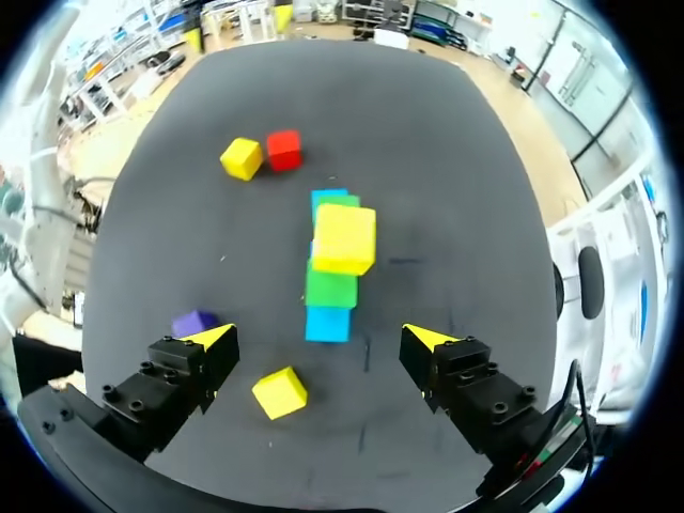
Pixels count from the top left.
What is the distance between the camera and pixel (183, 319), in inches? Number only.
=> 6.0
Could you work out the distance between pixel (183, 319) and pixel (321, 143), in inches? Number only.
=> 9.1
What's the depth to pixel (377, 231), in inches? Number only.
=> 8.3
